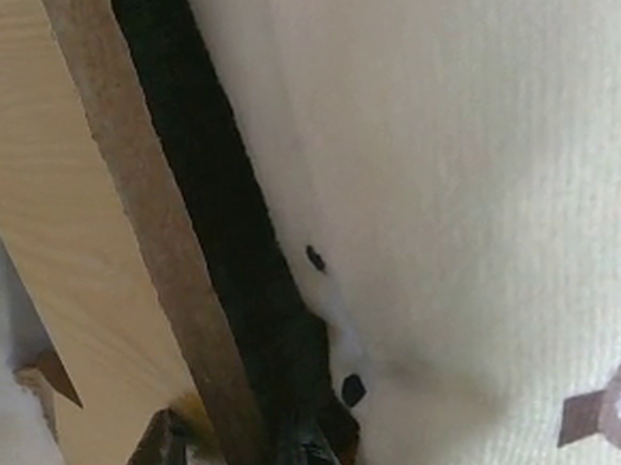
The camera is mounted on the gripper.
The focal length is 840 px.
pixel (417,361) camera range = 104 mm
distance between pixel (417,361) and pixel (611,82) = 39 mm
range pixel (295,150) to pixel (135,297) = 41 mm
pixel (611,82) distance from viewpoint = 85 mm
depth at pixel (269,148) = 106 mm
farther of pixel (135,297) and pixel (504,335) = pixel (135,297)
